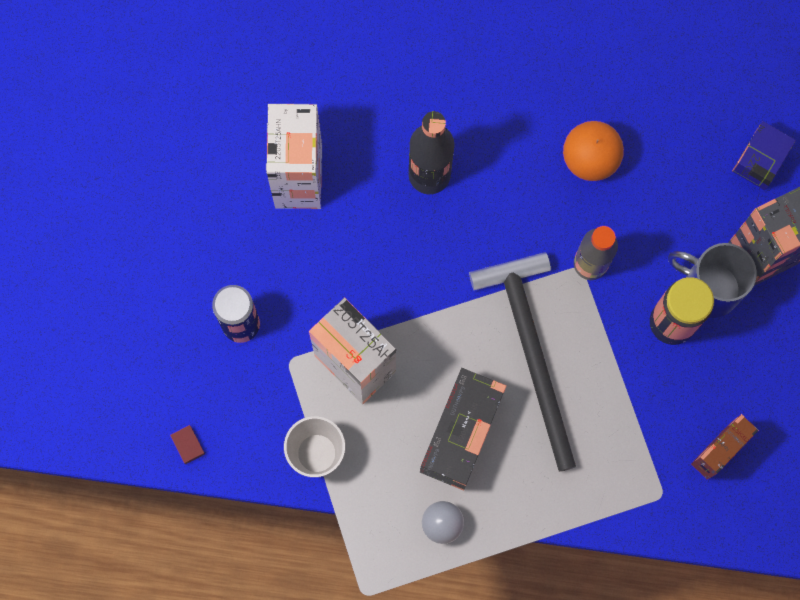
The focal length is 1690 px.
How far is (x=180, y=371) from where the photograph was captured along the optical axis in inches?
91.49

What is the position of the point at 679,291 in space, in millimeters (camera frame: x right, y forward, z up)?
(365, 2198, 11)

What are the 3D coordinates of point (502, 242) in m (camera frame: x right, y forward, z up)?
(0.144, 2.367, 0.081)

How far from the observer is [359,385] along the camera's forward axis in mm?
2170

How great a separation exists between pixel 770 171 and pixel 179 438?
2.939ft

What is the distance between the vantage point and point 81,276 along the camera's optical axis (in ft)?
7.717

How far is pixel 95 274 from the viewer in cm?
235.3

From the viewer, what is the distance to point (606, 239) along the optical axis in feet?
7.270

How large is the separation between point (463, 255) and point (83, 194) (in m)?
0.543

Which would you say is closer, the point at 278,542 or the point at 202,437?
the point at 202,437

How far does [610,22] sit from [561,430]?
1.985ft

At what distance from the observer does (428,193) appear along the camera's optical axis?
93.54 inches

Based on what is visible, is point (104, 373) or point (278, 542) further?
point (278, 542)

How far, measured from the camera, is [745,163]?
2.349 m

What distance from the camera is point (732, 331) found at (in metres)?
2.341

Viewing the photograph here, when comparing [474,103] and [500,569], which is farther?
[500,569]

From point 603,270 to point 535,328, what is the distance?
0.122m
